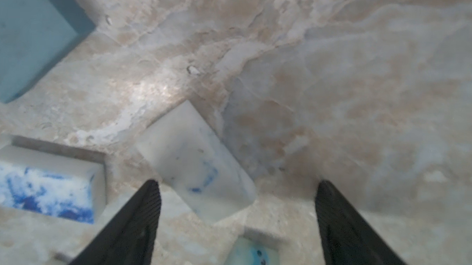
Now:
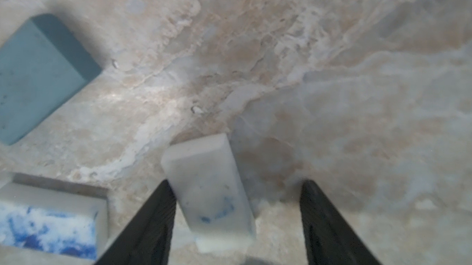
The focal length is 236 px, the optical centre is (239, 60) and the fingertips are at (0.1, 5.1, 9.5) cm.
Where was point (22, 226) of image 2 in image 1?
[20, 187]
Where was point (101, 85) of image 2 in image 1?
[95, 43]
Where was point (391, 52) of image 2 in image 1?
[401, 5]
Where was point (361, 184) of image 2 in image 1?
[366, 153]
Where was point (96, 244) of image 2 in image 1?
[93, 208]
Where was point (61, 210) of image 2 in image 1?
[58, 171]
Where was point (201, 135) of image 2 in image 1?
[198, 97]
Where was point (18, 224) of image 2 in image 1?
[16, 184]
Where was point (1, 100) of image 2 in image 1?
out of view
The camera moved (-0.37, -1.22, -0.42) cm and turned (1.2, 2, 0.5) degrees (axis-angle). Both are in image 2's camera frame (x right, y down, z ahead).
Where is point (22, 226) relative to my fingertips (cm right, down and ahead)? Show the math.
In image 1: (20, 187)
Lens distortion: small, but non-square pixels can throw off triangulation
Estimated depth: about 9.8 cm
Right of the camera: about -9.0 cm
Down from the camera: about 6.5 cm
Offset = (right, down, depth) - fingertips = (-9.0, 6.5, 9.8) - (0.1, 5.1, 9.5) = (-9.1, 1.4, 0.3) cm
Between the fingers? no
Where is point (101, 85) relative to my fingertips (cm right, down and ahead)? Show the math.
In image 1: (95, 43)
Lens distortion: small
With the camera's turn undone = (95, 43) rotated by (-1.2, -2, -0.5) degrees = (84, 49)
Parallax in y = 49 - 85 = -36 px
Pixels from centre = 49 - 60 = -11 px
Depth = (focal length * move down - pixels from centre * move ahead) / parallax = (236 * (-1.22) - (-11) * (-0.42)) / (-36) = (-287.92 - 4.62) / (-36) = -292.54 / (-36) = 8.1 cm
Right of the camera = (x - centre x) * depth / focal length = (101 - 239) * 8.1 / 236 = -4.7 cm
Down from the camera = (y - centre y) * depth / focal length = (85 - 60) * 8.1 / 236 = 0.9 cm
Offset = (right, down, depth) - fingertips = (-4.7, 0.9, 8.1) - (0.1, 5.1, 9.5) = (-4.8, -4.2, -1.4) cm
Between the fingers? no
